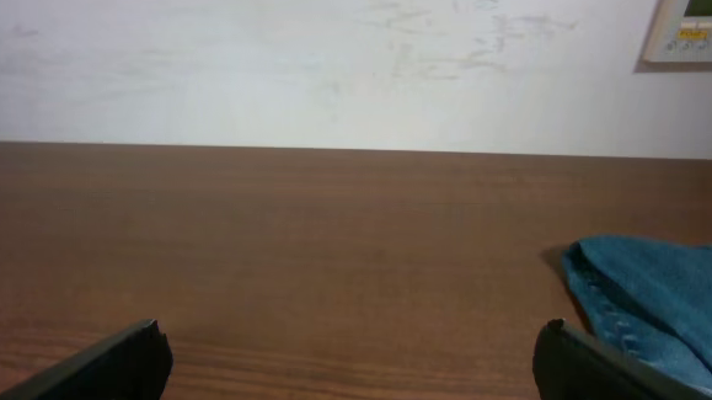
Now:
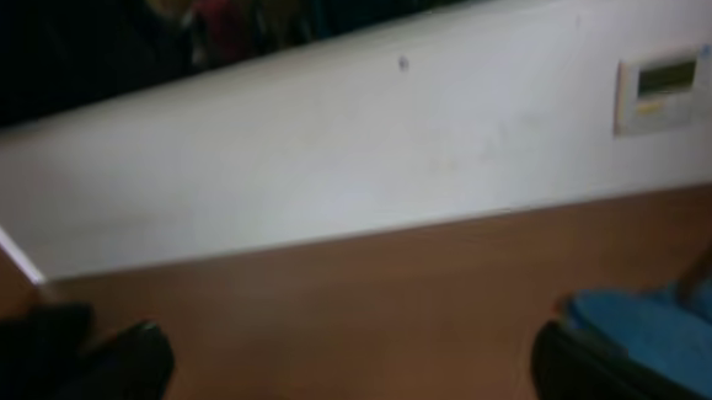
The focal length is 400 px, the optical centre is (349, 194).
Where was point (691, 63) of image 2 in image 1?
out of view
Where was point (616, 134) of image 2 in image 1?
[641, 65]
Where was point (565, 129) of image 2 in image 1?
[581, 44]
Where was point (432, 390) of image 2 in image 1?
[342, 350]
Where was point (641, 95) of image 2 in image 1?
[691, 10]
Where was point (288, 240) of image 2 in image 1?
[184, 143]
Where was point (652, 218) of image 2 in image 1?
[670, 180]
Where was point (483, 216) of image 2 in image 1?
[452, 152]
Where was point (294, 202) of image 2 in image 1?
[200, 84]
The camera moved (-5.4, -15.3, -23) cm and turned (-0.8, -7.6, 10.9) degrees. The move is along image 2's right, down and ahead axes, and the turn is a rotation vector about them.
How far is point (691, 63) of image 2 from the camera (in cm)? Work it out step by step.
Match in image 1: out of view, so can't triangulate
Depth by eye ~ 63.1 cm
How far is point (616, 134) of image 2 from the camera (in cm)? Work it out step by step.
Match in image 1: (641, 65)
Lens distortion: small
Corrected for the turn = (641, 65) rotated by (0.8, 7.6, -10.9) degrees = (698, -21)
Shift in y = -21 - 134 = -155 px
Pixels from centre = -21 - 194 = -215 px
Depth = (focal length * move down - pixels from centre * move ahead) / shift = (400 * (-15.3) - (-215) * (-23)) / (-155) = (-6120 - 4945) / (-155) = -11065 / (-155) = 71.4 cm
